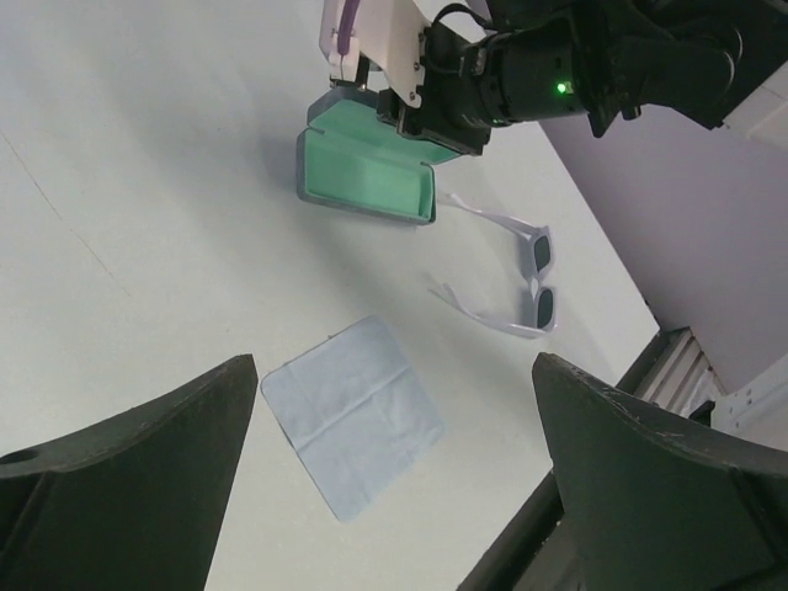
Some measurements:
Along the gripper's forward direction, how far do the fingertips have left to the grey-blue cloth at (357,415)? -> Looks like 109 mm.
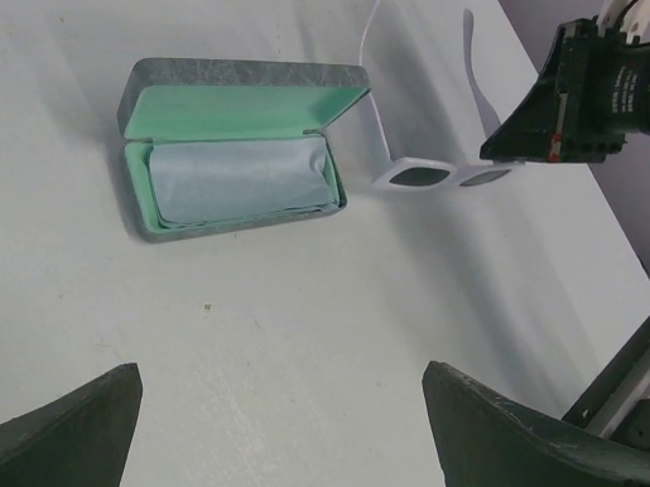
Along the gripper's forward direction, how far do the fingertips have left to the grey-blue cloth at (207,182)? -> Looks like 205 mm.
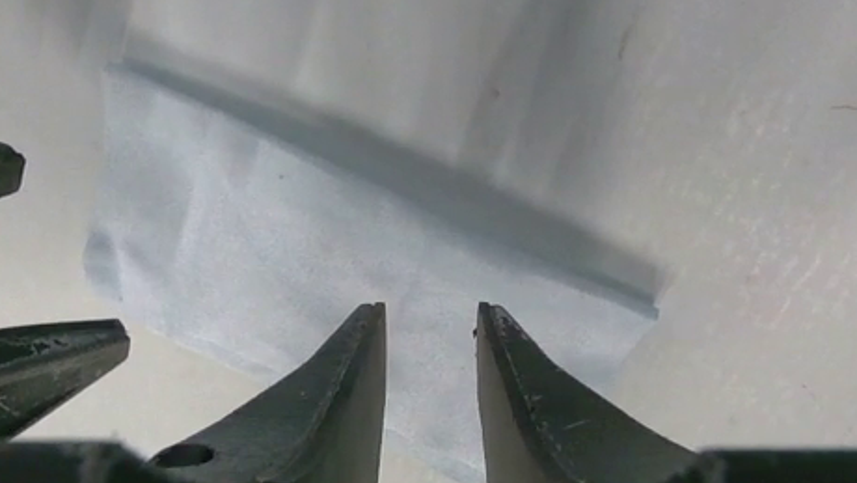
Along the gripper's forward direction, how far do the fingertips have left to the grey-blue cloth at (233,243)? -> Looks like 34 mm.
